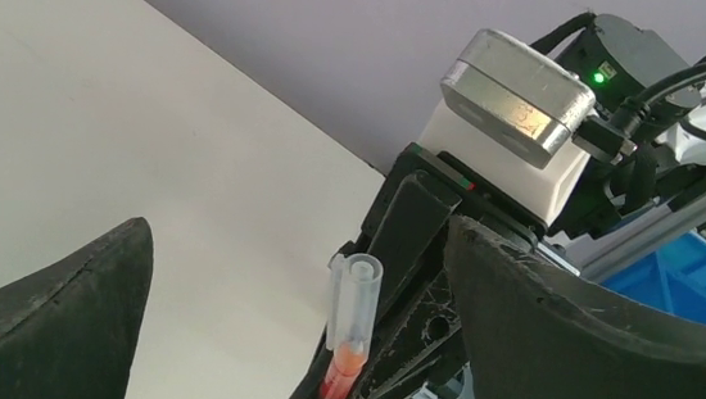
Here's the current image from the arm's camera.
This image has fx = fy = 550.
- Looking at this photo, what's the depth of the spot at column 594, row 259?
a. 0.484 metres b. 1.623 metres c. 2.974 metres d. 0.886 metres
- d.
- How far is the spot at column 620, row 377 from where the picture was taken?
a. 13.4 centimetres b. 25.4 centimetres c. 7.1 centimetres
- c.
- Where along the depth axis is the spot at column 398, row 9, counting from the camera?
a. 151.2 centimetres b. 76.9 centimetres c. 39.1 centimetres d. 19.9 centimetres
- b.
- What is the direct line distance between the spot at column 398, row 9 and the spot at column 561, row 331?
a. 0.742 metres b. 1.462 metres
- a.
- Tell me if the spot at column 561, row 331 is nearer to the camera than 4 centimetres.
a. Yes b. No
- b.
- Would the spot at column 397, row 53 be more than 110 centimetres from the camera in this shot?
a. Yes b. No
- b.
